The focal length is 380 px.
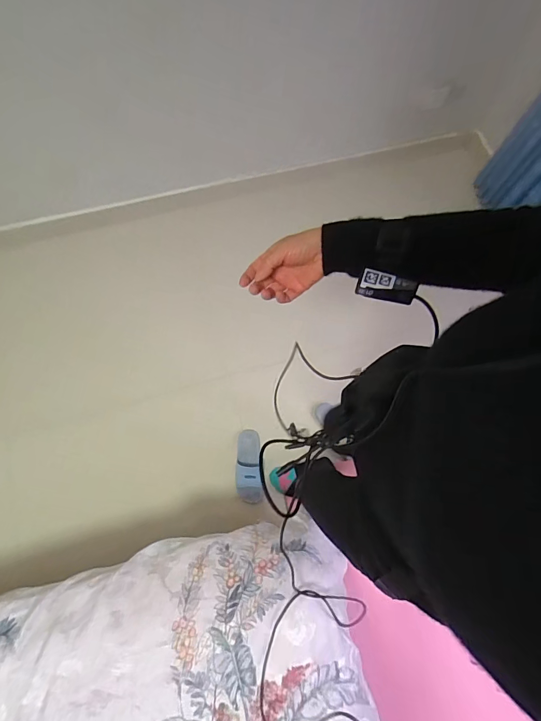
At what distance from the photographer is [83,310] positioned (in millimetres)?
1907

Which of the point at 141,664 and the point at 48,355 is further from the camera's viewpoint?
the point at 48,355

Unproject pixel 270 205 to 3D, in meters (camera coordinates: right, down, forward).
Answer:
(-0.001, -0.736, 1.818)

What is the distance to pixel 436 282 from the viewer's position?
0.48m

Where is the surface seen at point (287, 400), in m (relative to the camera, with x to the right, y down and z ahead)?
(0.062, 0.143, 1.363)

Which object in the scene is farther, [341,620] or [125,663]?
[341,620]

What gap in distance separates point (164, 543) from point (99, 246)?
1383mm

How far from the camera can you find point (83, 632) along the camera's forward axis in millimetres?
740

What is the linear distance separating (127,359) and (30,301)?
0.53 metres

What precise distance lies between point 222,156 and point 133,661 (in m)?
1.56

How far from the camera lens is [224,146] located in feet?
4.70

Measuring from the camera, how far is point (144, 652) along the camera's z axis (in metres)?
0.72

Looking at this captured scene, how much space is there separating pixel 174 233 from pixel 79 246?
1.385 feet

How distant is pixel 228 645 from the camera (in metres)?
0.72

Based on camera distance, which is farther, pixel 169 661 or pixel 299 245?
pixel 169 661

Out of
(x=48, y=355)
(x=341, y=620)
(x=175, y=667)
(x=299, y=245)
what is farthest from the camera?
(x=48, y=355)

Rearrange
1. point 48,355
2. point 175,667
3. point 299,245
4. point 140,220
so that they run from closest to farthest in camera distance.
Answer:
point 299,245
point 175,667
point 140,220
point 48,355

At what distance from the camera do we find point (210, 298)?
2040 mm

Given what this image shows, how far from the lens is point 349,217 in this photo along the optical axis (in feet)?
6.72

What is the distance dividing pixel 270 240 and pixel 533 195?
3.766ft

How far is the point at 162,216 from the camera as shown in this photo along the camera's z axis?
1694 mm

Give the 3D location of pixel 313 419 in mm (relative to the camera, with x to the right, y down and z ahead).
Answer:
(153, 211, 1369)

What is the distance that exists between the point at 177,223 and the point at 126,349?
2.426 ft
